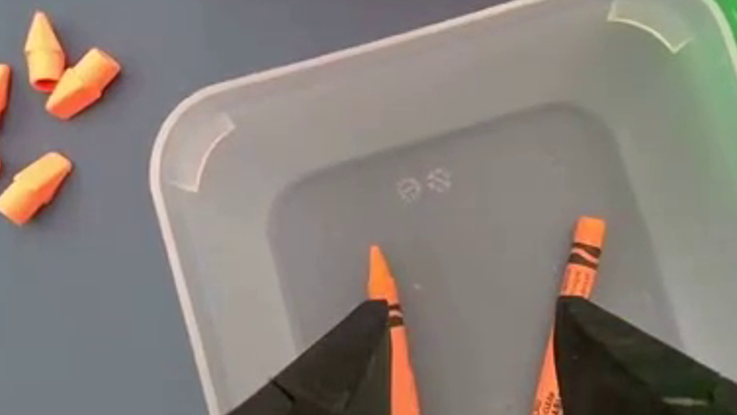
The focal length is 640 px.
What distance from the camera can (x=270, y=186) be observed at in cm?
19.6

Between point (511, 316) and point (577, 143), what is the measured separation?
0.06m

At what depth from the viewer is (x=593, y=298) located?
186mm

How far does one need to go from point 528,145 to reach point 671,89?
4.8cm

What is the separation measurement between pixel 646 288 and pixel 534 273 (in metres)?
0.03

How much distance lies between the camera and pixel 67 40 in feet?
0.71

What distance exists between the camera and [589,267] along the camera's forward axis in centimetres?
18.2

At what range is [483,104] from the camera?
0.18 metres

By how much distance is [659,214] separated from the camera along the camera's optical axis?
185 millimetres

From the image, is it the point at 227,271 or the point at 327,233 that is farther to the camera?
the point at 327,233

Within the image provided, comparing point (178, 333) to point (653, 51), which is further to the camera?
point (178, 333)

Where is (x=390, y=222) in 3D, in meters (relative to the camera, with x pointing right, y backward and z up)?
(0.007, -0.195, -0.005)

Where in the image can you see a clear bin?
[257, 173]

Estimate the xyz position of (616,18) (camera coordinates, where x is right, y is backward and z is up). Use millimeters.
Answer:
(59, -148, 45)

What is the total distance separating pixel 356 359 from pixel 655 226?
138 mm

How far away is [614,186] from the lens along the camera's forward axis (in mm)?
191

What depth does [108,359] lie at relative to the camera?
0.645 ft

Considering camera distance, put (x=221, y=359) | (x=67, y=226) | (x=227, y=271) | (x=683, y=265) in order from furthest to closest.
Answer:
(x=67, y=226)
(x=683, y=265)
(x=227, y=271)
(x=221, y=359)
